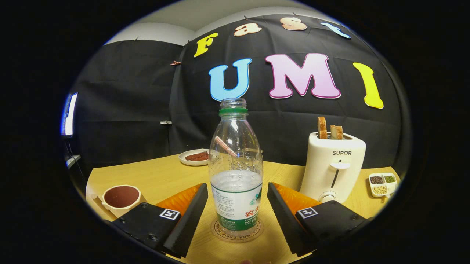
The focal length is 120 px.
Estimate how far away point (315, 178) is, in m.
0.172
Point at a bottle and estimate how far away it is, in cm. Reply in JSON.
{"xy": [235, 172], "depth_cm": 11.0}
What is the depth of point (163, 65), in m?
0.860
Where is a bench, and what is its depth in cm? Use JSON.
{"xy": [161, 176], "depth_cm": 39.1}
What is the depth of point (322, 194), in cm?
16.0
